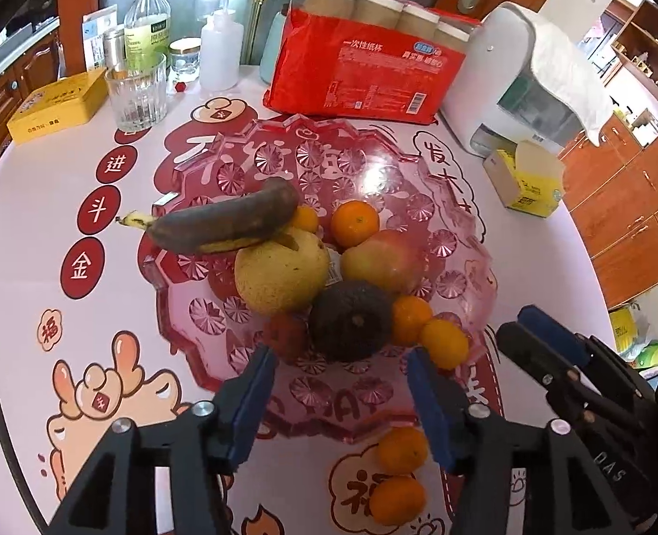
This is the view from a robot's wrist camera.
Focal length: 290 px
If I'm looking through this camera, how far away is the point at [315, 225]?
25.7 cm
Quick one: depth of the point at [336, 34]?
26.2 cm
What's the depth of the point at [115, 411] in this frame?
16.3 cm
